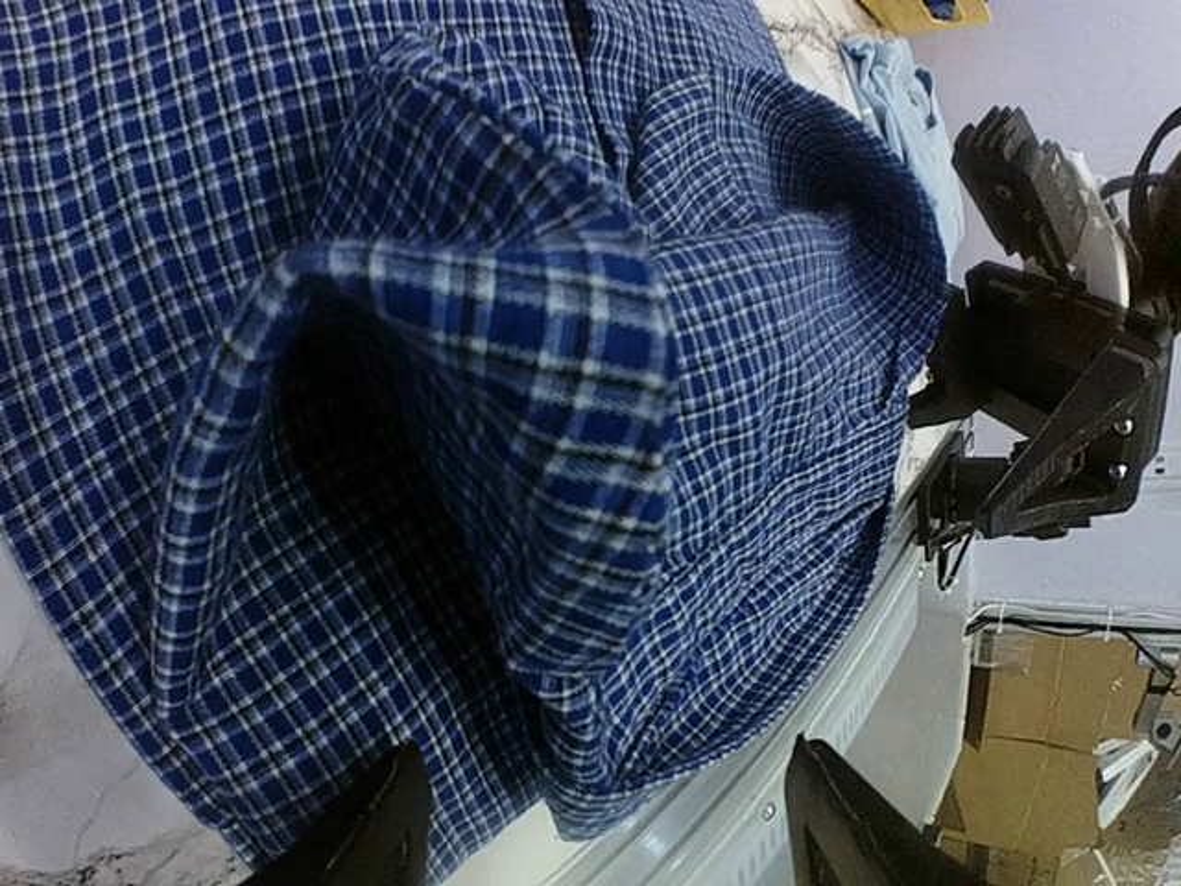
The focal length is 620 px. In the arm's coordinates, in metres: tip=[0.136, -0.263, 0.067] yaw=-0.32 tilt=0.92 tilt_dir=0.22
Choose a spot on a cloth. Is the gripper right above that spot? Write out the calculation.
Cloth: at (318, 211)
Spot straight below the gripper: (567, 762)
Gap right in the picture ≈ -0.033 m
Gap up in the picture ≈ 0.094 m
Picture right, in the arm's axes = (cos(yaw), sin(yaw)) = (cos(-0.32), sin(-0.32)) = (0.949, -0.315)
Picture up, in the arm's axes = (-sin(yaw), cos(yaw)) = (0.315, 0.949)
Move = gap right × picture right + gap up × picture up = -0.033 × (0.949, -0.315) + 0.094 × (0.315, 0.949) = (-0.002, 0.100) m
Target = tip + move = (0.136, -0.263) + (-0.002, 0.100) = (0.134, -0.163) m
Length of the move = √((-0.002)² + 0.100²) = 0.100 m
Lined up (within 0.02 m)? 0.100 ≥ 0.02, so no
